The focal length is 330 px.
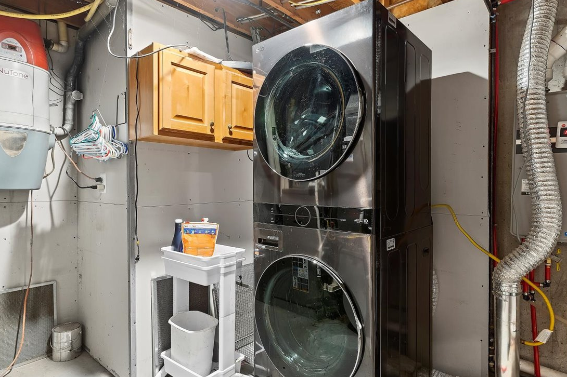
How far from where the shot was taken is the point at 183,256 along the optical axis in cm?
216

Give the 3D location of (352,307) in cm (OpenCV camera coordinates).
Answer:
(29, 50, 138)

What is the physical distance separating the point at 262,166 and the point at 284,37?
639 millimetres

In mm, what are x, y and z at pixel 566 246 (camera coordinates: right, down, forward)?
(1525, 315, 1749)

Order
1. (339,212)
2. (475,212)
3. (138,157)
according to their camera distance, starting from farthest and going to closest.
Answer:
1. (138,157)
2. (475,212)
3. (339,212)

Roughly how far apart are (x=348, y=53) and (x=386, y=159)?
474 millimetres

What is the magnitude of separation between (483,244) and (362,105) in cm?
121

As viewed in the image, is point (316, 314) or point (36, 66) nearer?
point (316, 314)

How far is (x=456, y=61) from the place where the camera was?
1989mm

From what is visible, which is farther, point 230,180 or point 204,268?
point 230,180

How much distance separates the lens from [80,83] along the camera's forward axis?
9.06 ft

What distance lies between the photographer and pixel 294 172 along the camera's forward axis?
1.54 metres

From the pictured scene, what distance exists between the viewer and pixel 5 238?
2.53 m

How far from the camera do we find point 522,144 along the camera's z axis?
1.65 metres

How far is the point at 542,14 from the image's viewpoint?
5.19ft

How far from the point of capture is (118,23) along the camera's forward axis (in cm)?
233

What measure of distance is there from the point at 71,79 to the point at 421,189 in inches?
107

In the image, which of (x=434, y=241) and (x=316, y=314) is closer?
(x=316, y=314)

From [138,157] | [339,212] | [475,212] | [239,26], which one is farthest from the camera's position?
[239,26]

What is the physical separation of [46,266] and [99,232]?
59 cm

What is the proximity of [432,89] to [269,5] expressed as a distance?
4.39 feet

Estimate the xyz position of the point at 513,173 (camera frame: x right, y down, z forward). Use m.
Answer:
(1.28, -0.08, 1.81)

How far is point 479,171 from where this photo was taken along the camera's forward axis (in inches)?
75.6
